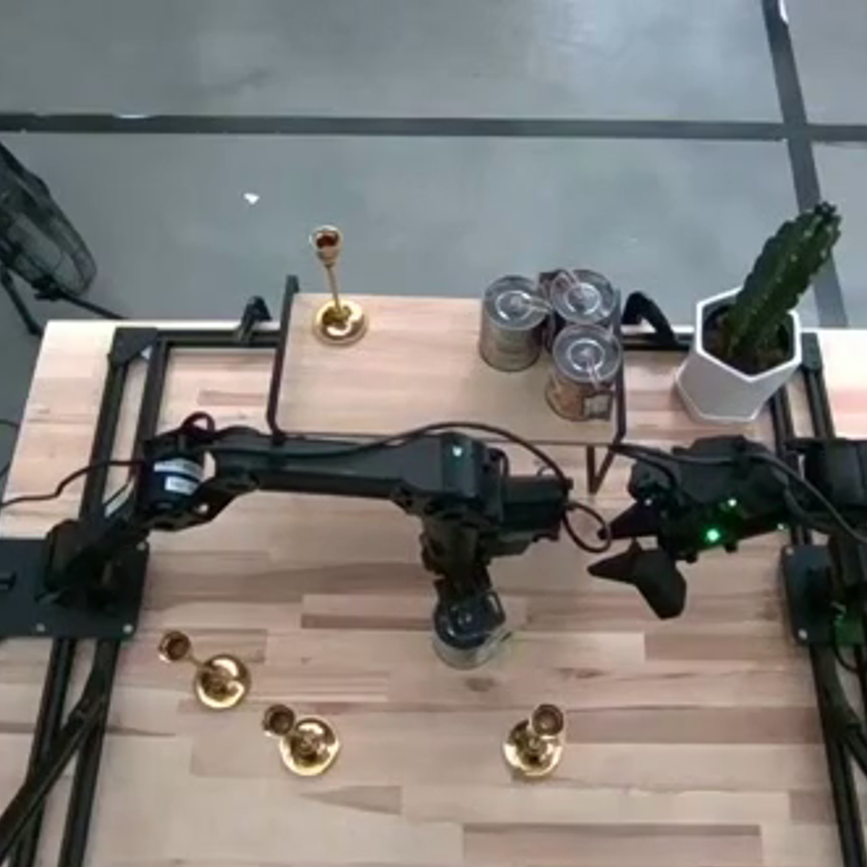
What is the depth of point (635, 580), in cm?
75.4
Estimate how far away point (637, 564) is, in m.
0.76
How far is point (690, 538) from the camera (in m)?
0.79
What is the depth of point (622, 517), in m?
0.87
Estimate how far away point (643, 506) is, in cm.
76.3
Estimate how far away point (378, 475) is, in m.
0.72
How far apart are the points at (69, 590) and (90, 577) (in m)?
0.03
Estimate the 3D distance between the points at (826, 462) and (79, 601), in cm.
78.7
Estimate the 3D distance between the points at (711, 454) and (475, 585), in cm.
29.3
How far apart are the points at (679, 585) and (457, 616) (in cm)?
22.2
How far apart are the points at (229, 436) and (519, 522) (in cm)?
27.9
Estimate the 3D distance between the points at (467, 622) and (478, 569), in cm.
6.7
